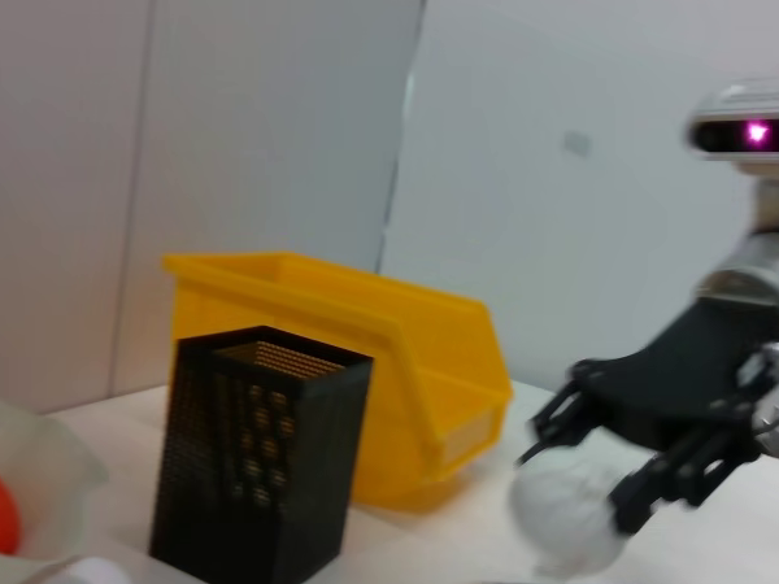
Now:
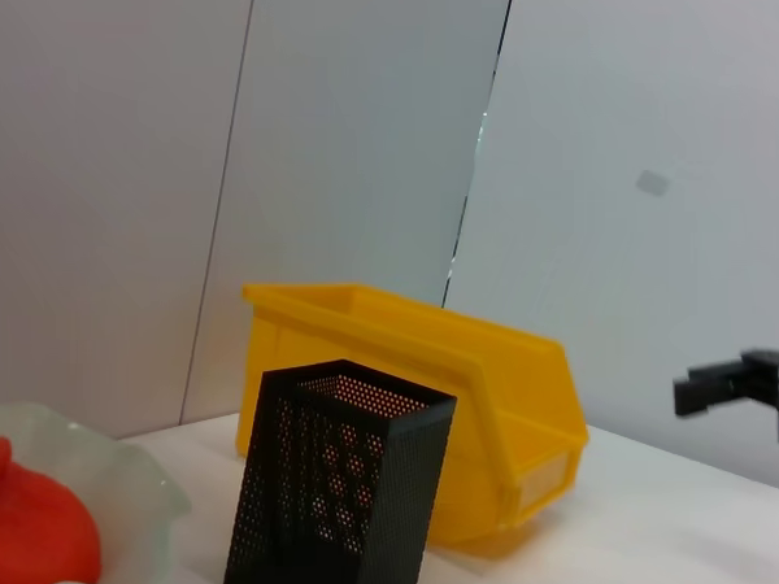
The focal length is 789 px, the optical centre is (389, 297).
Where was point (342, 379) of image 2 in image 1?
[261, 345]
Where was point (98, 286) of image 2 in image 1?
[11, 259]
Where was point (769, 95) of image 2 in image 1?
[684, 54]
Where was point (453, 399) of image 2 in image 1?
[371, 360]
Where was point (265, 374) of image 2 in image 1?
[180, 342]
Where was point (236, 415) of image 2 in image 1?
[165, 387]
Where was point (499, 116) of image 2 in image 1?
[425, 79]
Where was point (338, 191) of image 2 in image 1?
[262, 158]
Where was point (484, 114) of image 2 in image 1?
[411, 78]
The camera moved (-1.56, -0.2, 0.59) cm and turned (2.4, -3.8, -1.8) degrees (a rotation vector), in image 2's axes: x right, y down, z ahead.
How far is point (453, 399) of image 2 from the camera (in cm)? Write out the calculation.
Same point in image 1: (371, 360)
Lens distortion: small
With the camera's turn undone = (371, 360) rotated by (-2.4, 3.8, 1.8) degrees = (421, 394)
Shift in x = 421 − 453 = -32 px
Pixels from centre = 421 − 389 = 32 px
Depth = (focal length × move right − pixels from centre × move ahead) ÷ shift = (789 × (-1.56) − 32 × 0.59) ÷ (-32) = (-1230.84 − 18.88) ÷ (-32) = -1249.72 ÷ (-32) = 39.1 cm
